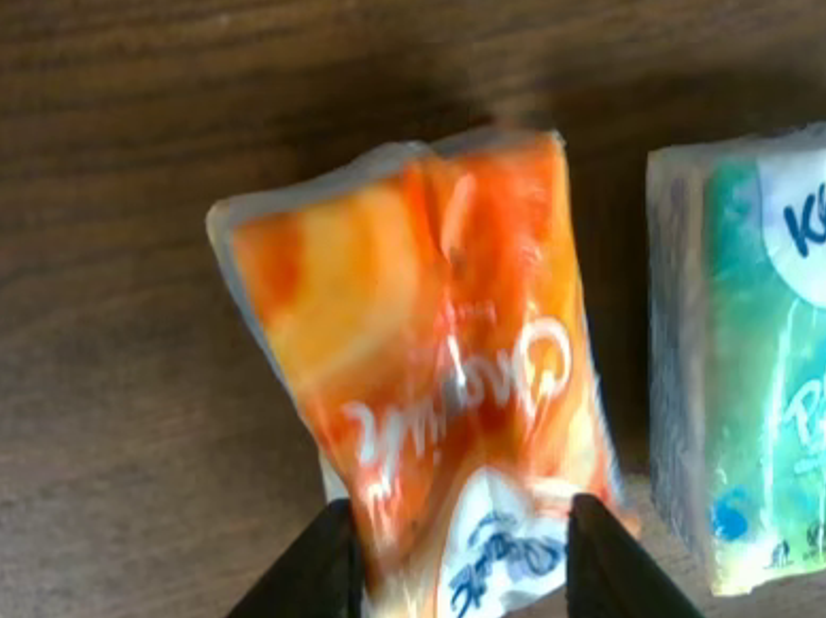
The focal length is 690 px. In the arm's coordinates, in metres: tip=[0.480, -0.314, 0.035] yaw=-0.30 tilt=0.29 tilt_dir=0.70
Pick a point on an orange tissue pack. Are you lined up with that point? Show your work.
Orange tissue pack: at (427, 311)
Going straight down, the gripper lands at: (456, 510)
Offset right in the image: about -0.004 m
Offset up in the image: about 0.029 m
Image right, in the arm's axes = (cos(yaw), sin(yaw)) = (cos(-0.30), sin(-0.30)) = (0.955, -0.296)
Image up, in the arm's axes = (-sin(yaw), cos(yaw)) = (0.296, 0.955)
Move = offset right * image right + offset up * image up = -0.004 * (0.955, -0.296) + 0.029 * (0.296, 0.955) = (0.005, 0.029) m
New position = tip + move = (0.480, -0.314) + (0.005, 0.029) = (0.485, -0.285) m
Distance to move = sqrt(0.005^2 + 0.029^2) = 0.029 m
Lined up (within 0.02 m)? 0.029 >= 0.02, so no
